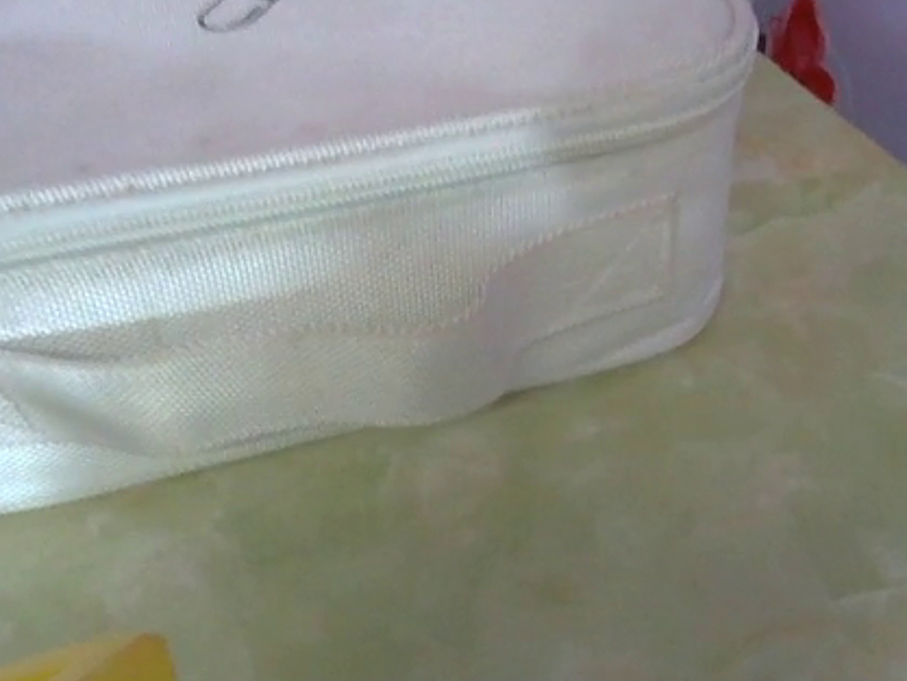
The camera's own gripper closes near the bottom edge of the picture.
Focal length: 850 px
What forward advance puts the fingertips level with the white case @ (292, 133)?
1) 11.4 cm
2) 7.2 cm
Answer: 1
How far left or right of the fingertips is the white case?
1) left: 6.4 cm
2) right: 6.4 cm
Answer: 1
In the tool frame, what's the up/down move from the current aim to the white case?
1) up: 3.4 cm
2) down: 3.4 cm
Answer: 1
